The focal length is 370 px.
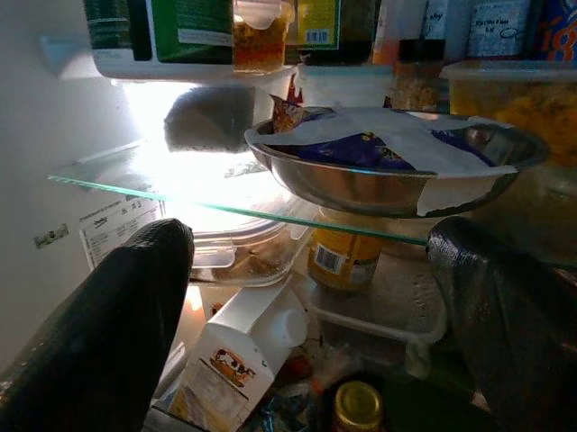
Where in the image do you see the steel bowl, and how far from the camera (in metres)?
(365,189), 0.164 metres

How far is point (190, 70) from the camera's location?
211mm

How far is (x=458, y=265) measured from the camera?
0.09m

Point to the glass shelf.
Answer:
(179, 194)

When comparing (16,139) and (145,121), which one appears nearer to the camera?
(16,139)

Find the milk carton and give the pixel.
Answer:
(240, 364)

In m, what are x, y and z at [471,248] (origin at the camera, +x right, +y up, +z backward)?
(0.040, -0.008, -0.080)

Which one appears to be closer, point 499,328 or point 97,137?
point 499,328

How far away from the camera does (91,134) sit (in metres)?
0.27

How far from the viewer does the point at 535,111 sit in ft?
0.78

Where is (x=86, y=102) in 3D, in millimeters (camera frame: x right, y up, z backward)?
(-146, 80, -264)

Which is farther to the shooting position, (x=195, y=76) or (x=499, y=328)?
(x=195, y=76)

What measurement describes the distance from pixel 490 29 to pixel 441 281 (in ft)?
1.08

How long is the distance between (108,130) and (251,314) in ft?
0.59

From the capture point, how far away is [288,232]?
11.22 inches

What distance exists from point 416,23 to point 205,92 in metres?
0.23

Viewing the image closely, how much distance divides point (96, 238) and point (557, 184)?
0.35 meters

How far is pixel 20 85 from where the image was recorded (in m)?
0.23

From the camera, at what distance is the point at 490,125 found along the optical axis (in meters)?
0.22

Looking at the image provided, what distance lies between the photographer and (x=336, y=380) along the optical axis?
294mm
